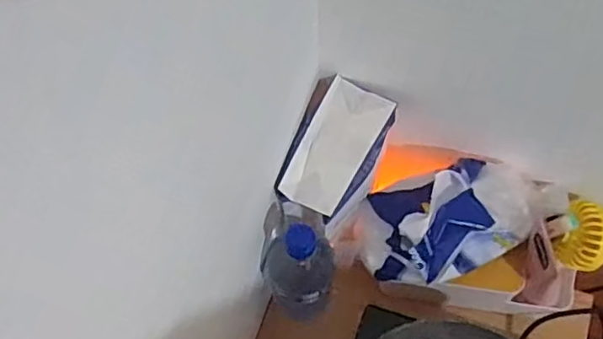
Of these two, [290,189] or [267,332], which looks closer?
[290,189]

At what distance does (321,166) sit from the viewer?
2.125 ft

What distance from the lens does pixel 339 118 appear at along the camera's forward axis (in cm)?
66.0

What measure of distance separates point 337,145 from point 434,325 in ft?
0.772

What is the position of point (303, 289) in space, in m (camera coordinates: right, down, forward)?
(0.002, 0.133, 0.684)

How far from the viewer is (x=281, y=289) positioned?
0.684 metres

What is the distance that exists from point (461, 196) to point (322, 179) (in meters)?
0.161

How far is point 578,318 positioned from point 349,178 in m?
0.372

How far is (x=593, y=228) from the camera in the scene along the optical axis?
685 millimetres

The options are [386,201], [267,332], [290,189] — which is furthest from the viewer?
[267,332]

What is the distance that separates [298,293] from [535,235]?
26.9cm

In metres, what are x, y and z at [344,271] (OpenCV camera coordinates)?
(0.053, 0.128, 0.773)

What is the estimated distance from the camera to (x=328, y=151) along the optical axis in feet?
2.136

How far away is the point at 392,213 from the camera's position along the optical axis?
0.694 m

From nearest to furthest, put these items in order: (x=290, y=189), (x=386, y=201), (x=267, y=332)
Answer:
(x=290, y=189) → (x=386, y=201) → (x=267, y=332)

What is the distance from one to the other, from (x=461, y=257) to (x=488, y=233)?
1.62 inches

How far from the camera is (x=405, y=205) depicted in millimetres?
711

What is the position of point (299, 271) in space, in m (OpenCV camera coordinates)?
(-0.002, 0.112, 0.682)

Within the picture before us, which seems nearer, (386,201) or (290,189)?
(290,189)

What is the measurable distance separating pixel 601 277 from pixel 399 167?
34.0 centimetres

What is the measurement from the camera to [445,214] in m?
0.672

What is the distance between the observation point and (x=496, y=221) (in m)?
0.684

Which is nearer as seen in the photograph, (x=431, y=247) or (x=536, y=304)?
(x=431, y=247)
